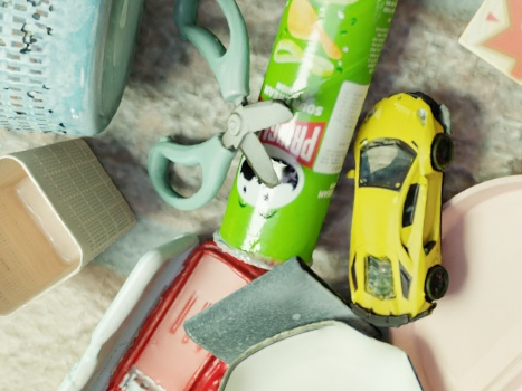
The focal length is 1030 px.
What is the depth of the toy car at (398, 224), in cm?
68.3
